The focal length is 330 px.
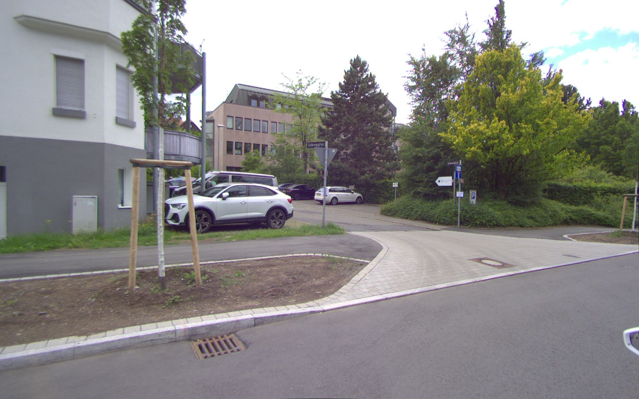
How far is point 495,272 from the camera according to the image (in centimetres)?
675

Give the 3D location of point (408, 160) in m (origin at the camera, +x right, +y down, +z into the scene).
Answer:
(5.32, -2.45, 20.11)

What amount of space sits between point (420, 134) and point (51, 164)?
1696cm

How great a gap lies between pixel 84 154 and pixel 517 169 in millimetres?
19781

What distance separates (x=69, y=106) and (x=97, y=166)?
1.58 m

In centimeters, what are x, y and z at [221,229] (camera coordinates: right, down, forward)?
(-303, 80, 986)

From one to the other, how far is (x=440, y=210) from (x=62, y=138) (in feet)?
50.1

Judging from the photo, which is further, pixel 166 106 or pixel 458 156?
pixel 458 156

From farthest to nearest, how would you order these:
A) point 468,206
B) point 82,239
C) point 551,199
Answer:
point 551,199, point 468,206, point 82,239

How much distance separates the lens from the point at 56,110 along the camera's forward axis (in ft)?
27.9

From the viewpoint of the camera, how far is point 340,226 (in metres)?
11.7

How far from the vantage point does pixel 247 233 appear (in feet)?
31.4

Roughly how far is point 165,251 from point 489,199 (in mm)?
15913

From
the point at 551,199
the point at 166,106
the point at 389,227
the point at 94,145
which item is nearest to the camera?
the point at 166,106

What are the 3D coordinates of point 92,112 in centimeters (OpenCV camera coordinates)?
(-624, -232, 890)

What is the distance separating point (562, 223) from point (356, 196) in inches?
575

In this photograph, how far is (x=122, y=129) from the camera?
977 centimetres

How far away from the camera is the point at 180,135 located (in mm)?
12459

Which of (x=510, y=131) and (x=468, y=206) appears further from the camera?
(x=510, y=131)

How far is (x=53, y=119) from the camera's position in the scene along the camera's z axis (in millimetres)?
8522

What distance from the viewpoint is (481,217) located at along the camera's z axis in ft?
50.7

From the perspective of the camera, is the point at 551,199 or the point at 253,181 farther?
the point at 551,199

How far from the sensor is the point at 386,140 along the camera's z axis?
1212 inches
